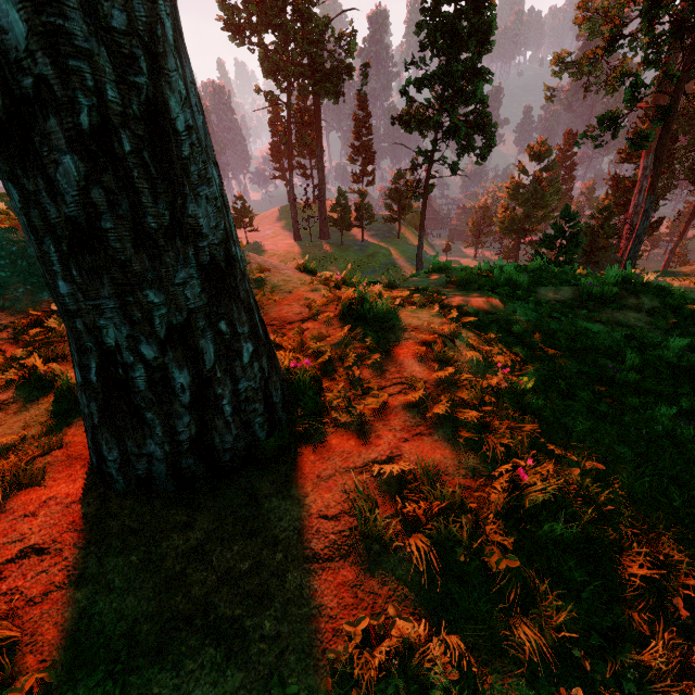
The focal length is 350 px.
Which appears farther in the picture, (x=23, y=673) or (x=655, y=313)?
(x=655, y=313)

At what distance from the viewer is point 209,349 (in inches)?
87.7

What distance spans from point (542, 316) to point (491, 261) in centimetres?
7785

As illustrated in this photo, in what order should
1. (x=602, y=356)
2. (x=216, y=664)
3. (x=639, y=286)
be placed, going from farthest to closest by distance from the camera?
(x=639, y=286) > (x=602, y=356) > (x=216, y=664)

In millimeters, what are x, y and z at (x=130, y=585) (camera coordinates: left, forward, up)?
(1300, 2086, -1431)

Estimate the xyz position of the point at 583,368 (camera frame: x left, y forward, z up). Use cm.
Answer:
(-302, 444, -27)

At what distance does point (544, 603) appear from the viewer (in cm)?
213

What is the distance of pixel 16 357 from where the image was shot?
414cm

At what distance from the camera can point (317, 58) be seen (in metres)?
33.5

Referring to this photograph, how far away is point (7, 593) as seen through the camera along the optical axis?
2084mm

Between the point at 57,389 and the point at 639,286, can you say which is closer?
the point at 57,389

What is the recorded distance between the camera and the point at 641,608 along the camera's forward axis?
2295mm

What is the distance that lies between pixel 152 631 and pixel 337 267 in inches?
1436

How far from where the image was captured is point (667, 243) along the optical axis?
74.5 metres

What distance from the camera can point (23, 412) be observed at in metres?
3.34

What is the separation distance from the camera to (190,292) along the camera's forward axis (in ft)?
6.68

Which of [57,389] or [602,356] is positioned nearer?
[57,389]

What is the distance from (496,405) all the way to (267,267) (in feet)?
13.4

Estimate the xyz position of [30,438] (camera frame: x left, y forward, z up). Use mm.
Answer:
(2784, 3057, -798)

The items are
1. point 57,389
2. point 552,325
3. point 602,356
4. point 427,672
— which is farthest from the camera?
point 552,325

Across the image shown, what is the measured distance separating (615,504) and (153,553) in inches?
132

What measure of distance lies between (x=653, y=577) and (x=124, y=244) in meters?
3.97

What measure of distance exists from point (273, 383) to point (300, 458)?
0.64 m
